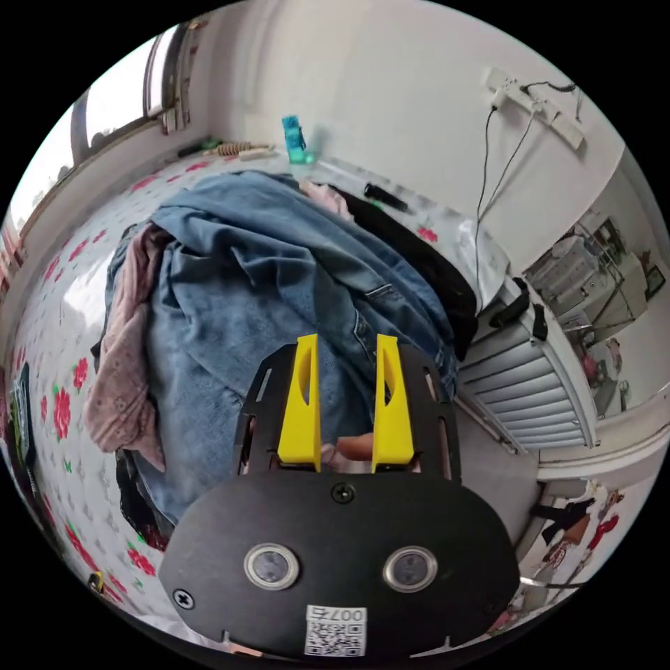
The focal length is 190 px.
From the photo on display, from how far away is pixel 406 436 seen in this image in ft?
0.209

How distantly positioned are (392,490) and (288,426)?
43 millimetres

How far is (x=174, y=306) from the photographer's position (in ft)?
0.604

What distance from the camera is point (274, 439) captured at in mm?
65

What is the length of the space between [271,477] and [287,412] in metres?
0.029

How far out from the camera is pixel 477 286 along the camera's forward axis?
0.407 meters

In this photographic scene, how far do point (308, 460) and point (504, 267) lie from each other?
58.7cm

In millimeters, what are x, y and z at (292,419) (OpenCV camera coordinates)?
(-17, 30, 71)

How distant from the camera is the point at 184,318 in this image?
180 mm

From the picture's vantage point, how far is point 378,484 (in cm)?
4.6

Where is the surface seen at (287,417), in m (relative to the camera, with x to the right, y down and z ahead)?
(-0.019, 0.029, 0.072)

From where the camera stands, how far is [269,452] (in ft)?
0.200

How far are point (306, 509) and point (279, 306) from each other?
201 millimetres

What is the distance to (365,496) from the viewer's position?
43 millimetres

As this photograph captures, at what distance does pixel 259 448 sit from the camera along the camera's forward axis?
0.061 meters

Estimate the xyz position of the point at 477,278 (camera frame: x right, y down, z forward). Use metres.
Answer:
(0.358, -0.159, 0.406)

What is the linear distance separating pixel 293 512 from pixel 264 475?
0.047ft

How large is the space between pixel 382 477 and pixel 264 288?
0.734 ft
